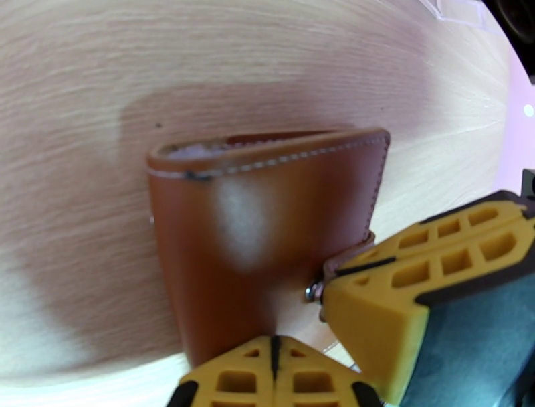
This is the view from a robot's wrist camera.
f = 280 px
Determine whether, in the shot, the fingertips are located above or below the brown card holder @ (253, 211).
below
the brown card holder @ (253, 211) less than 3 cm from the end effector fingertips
no
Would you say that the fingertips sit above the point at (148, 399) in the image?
yes
